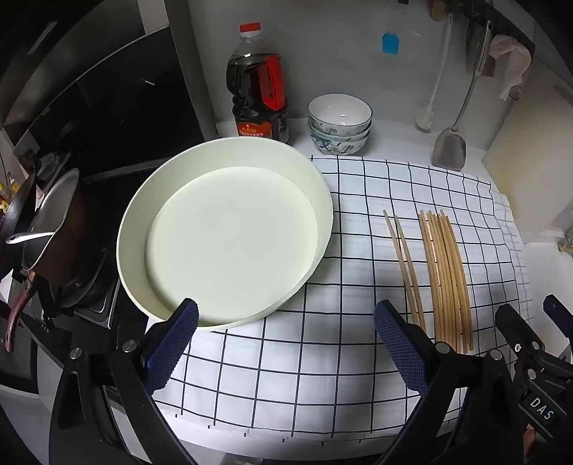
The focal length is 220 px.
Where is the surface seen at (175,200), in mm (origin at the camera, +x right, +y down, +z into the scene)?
(-187, -65, 333)

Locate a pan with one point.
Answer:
(50, 225)

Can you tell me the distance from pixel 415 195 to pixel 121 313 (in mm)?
542

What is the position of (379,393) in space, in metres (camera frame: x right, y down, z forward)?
(0.113, 0.189, 0.201)

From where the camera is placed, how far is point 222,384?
0.215 metres

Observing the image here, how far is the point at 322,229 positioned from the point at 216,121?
0.370 m

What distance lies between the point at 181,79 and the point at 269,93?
0.524ft

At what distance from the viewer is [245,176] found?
0.348 meters

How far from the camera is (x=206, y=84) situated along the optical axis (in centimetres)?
35.3

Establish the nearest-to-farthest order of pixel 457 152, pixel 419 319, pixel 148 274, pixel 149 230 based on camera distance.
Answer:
pixel 419 319, pixel 148 274, pixel 149 230, pixel 457 152

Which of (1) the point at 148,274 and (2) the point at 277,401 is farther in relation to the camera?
(1) the point at 148,274

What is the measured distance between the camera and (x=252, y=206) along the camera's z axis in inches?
12.54

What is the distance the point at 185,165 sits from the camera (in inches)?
12.82

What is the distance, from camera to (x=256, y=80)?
270 mm

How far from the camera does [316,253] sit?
265 millimetres

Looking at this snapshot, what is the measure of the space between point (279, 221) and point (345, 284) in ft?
0.408

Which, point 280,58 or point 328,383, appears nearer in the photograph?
point 328,383

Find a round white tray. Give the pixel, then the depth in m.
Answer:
[229,236], 0.295 m

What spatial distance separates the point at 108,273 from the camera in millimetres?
271
